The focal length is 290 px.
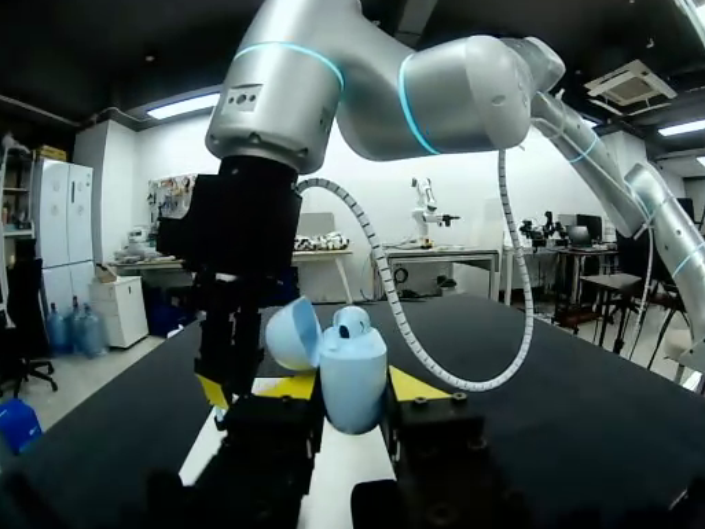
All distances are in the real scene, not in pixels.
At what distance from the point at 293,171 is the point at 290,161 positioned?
10 mm

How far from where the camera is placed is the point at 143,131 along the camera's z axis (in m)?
2.883

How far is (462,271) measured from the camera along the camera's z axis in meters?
3.146

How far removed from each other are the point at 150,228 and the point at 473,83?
3792 millimetres

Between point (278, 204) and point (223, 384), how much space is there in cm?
13.2

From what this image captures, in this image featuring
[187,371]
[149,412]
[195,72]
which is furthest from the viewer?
[195,72]

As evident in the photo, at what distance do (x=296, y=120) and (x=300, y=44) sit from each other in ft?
0.201

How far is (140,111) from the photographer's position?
8.328 ft

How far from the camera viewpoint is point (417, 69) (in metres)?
0.181

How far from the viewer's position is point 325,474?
0.165m

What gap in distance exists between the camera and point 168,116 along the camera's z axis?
8.284ft

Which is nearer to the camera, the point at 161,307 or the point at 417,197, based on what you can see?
the point at 161,307

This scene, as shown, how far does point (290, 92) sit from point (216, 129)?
5.4 cm

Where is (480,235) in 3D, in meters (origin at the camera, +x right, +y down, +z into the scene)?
(1.459, -0.328, 3.082)

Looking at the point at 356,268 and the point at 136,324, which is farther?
the point at 356,268

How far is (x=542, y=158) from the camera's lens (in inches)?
119.65

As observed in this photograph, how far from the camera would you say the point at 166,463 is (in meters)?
0.157

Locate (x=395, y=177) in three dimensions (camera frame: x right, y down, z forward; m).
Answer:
(0.462, -0.944, 3.044)

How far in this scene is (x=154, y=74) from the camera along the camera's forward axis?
7.456 feet

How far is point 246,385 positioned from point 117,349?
9.098ft

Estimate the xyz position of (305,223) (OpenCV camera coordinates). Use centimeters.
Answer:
(-49.0, -43.1, 299.4)

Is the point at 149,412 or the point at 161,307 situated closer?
the point at 149,412

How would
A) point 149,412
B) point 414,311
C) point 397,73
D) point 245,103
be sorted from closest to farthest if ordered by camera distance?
point 245,103, point 397,73, point 149,412, point 414,311
